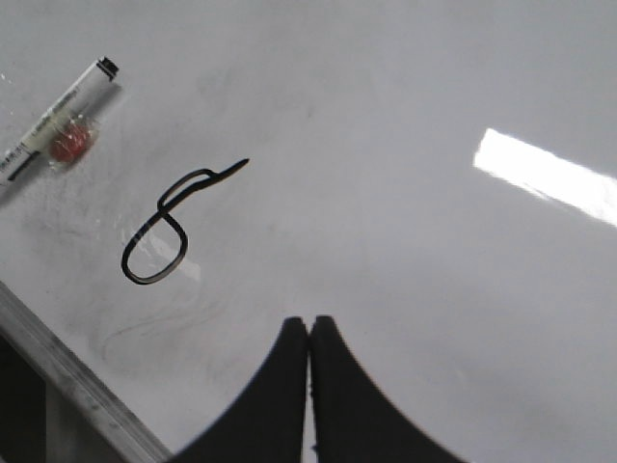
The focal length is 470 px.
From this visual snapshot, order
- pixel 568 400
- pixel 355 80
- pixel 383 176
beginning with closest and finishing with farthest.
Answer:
pixel 568 400 < pixel 383 176 < pixel 355 80

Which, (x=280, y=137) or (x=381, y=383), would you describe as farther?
(x=280, y=137)

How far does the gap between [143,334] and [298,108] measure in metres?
0.168

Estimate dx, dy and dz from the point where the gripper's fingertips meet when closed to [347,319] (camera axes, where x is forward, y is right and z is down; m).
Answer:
(0.139, 0.018, 0.022)

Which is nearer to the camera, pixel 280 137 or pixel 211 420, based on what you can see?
pixel 211 420

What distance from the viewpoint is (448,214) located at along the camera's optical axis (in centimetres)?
25.9

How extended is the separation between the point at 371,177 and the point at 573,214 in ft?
0.349

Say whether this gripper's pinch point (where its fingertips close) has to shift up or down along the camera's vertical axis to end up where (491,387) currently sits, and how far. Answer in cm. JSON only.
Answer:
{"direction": "down", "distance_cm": 4.8}

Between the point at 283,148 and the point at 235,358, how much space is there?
0.129m

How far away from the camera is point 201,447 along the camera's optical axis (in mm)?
66

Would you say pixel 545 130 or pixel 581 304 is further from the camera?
pixel 545 130

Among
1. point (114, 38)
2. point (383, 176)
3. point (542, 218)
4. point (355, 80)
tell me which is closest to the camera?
point (542, 218)

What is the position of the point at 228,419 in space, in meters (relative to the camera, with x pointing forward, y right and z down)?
(0.073, -0.013, 0.031)

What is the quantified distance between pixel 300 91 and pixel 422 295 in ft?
0.496

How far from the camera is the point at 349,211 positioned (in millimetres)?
274

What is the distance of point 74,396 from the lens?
0.906 ft

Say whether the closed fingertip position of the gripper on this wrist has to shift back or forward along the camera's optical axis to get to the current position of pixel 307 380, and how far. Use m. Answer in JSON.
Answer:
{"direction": "back", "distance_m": 0.027}

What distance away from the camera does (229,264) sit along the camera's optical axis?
283mm

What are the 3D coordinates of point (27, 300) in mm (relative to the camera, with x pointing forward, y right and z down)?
(310, -185, 51)

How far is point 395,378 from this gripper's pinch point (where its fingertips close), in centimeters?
14.0

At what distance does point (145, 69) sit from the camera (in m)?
0.346

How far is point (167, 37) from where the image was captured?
349 mm

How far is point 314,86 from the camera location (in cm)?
30.5

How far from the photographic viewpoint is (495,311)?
239 mm

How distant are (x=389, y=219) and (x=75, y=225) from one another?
0.209m

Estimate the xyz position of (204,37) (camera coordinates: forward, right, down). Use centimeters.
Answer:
(34.0, -7.7, -13.2)
